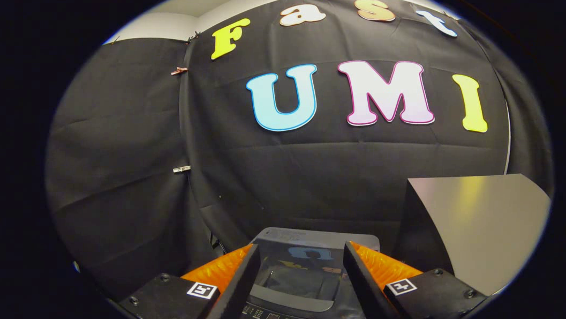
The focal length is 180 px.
From the camera's viewpoint, is pixel 268,187 closer in than the black cloth wall at 329,176?

No

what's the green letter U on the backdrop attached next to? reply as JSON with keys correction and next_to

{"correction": "the U is light blue, not green", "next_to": "the letter M"}

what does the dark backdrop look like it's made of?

It looks like black fabric, with visible creases and clips holding it.

From the camera's point of view, which is nearer: pixel 253,105 or pixel 366,252?

Pixel 366,252

Please tell me the depth of pixel 205,289 as seen from the camera.

0.060 m

From where the camera sits, does pixel 368,252 lie nearer than pixel 200,90?

Yes

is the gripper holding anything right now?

No, the jaws are open with nothing gripped between them.

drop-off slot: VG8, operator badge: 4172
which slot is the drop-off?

Slot VG8

